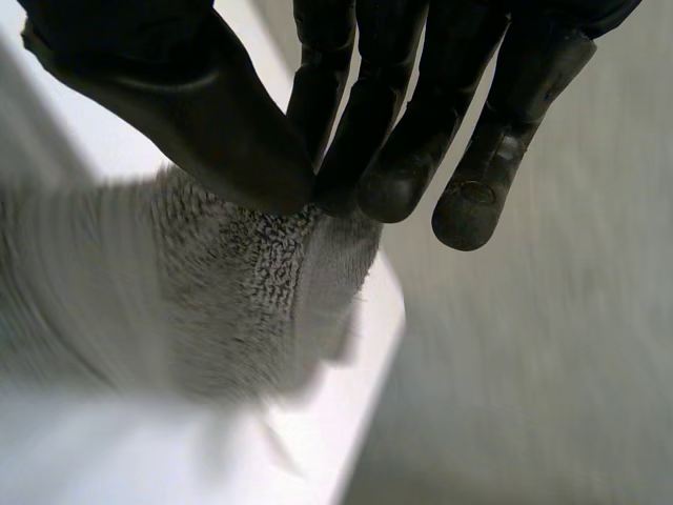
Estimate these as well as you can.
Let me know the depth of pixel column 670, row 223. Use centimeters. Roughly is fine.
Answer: ~53 cm
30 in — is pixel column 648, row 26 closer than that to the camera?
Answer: yes
